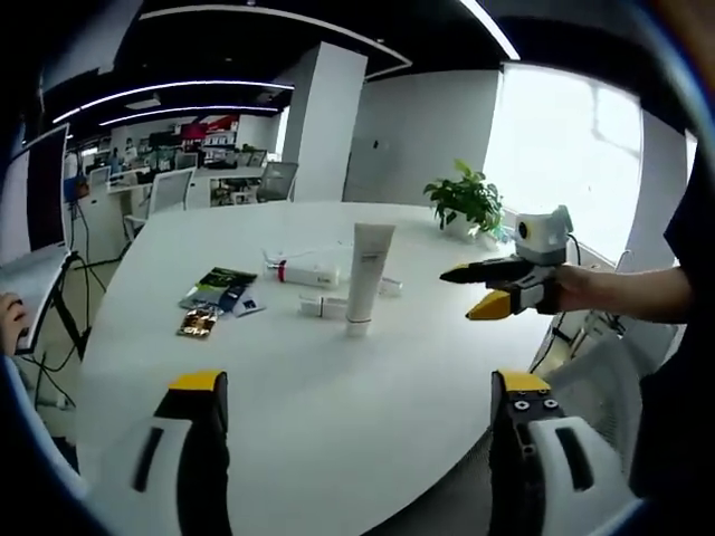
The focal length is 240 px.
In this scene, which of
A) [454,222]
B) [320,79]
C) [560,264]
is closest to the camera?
[560,264]

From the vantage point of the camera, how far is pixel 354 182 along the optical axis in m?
3.83

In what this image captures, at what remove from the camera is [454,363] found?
0.35 m

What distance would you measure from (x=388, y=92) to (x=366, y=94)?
52.5cm

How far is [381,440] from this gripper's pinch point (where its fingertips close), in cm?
17.8

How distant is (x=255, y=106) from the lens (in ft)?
14.65

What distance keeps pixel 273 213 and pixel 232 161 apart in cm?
247.6

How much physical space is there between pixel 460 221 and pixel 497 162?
1.80 m

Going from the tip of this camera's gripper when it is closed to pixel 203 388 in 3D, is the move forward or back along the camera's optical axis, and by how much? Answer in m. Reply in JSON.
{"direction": "back", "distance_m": 0.050}

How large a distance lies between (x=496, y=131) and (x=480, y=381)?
107.80 inches

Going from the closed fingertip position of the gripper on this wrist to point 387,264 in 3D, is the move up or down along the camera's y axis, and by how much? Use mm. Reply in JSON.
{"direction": "up", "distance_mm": 62}

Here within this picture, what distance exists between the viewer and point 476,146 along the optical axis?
2.20 m

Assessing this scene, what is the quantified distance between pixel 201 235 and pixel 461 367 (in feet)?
2.58

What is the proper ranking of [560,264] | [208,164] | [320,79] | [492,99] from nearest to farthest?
[560,264]
[492,99]
[320,79]
[208,164]

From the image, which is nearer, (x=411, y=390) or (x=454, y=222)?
(x=411, y=390)

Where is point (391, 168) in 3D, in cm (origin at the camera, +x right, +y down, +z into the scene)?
(43.0, -146.5, 321.7)

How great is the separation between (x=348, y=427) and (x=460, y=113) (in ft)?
10.23

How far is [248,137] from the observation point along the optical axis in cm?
470.4

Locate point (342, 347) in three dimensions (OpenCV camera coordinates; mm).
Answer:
(-31, 124, 350)

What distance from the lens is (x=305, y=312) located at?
0.41m

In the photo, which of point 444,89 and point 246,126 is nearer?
point 444,89

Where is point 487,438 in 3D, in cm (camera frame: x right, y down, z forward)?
(16.8, 22.8, 22.0)

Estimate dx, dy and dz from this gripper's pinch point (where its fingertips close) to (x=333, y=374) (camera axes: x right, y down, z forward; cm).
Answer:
(-3.7, 9.7, 17.7)

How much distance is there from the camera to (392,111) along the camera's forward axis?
2999 mm

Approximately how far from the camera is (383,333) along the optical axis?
15.62 inches

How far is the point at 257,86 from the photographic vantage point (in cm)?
392.9

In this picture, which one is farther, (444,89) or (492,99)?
(444,89)
